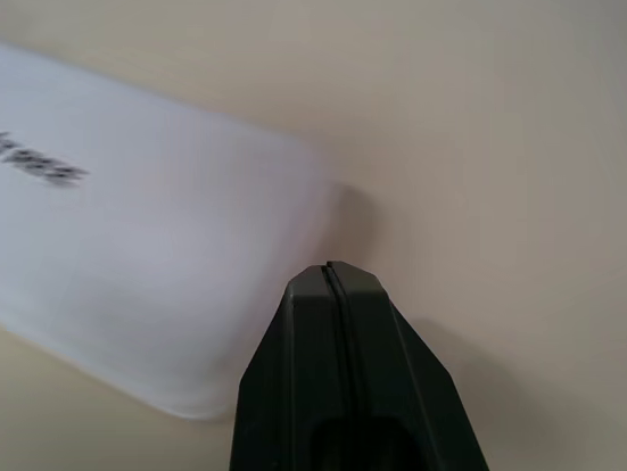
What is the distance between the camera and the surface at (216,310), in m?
Somewhere near 0.095 meters.
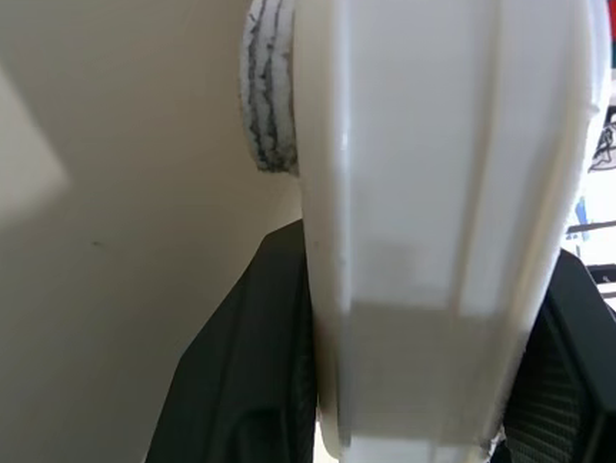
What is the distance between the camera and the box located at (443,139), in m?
Somewhere near 0.056 meters.
